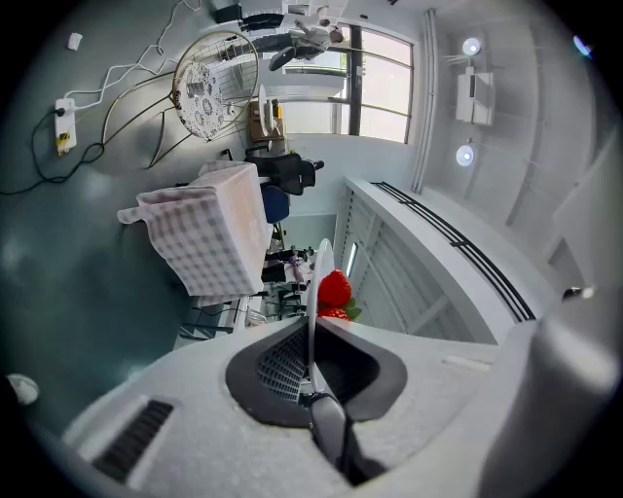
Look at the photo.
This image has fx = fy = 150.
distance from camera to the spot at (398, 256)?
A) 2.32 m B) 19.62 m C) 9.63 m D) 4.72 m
A
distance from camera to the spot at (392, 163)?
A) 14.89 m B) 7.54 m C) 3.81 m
C
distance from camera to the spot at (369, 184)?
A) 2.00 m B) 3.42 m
B
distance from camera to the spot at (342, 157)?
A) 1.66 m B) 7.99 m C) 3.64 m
C
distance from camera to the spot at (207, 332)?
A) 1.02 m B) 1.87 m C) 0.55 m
A
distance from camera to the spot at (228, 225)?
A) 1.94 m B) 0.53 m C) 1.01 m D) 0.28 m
B
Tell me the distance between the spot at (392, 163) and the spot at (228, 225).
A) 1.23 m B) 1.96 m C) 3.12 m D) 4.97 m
D
